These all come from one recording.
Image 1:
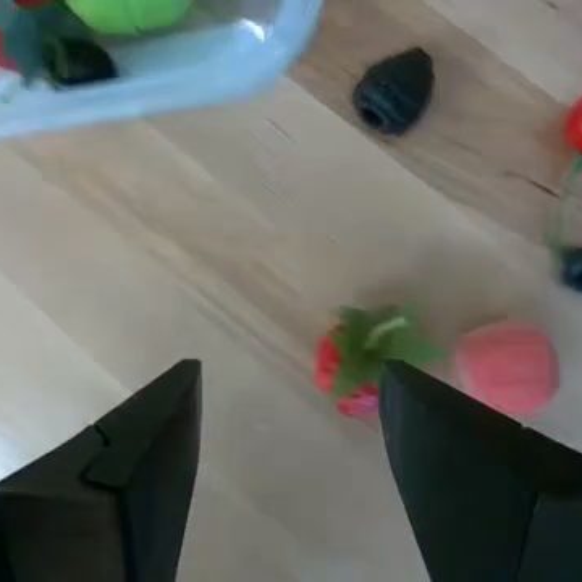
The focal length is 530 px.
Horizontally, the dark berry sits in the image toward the right.
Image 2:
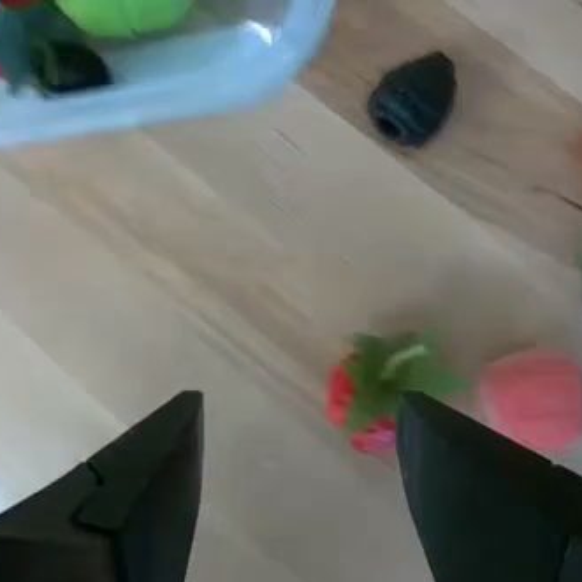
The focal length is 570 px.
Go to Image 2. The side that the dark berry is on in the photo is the right.
